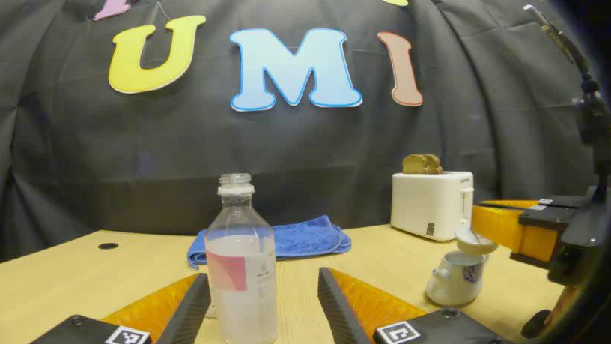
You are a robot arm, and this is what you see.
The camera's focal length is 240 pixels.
How far off is pixel (156,55) from whoever took this picture? I need it in centimeters.
Its depth is about 56.9 centimeters.
Tell me if pixel (319,220) is beyond 100 centimeters from the camera.
no
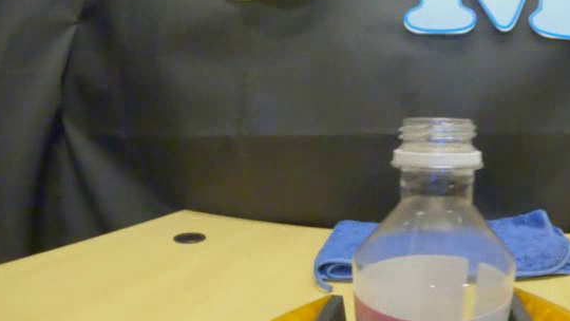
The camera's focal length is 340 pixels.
How far off is pixel (163,172) from whoever took this picture? I need it in centimeters.
Its depth is about 74.7 centimeters.
Tell me if pixel (307,195) is beyond 46 centimeters from the camera.
yes
